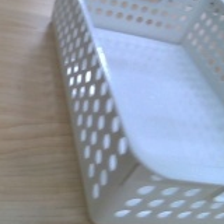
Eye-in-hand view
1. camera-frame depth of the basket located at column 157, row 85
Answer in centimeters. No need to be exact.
Looks like 35 centimeters.
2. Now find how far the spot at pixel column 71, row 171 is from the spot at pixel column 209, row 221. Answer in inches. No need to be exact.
That's roughly 4 inches.
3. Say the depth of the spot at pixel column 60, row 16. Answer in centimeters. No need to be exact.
That's 31 centimeters.
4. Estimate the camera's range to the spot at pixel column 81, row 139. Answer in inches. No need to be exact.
Roughly 9 inches from the viewpoint.
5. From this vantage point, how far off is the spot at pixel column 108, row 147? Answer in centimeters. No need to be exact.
The spot at pixel column 108, row 147 sits about 19 centimeters away.
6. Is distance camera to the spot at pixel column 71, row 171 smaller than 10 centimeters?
Nope.
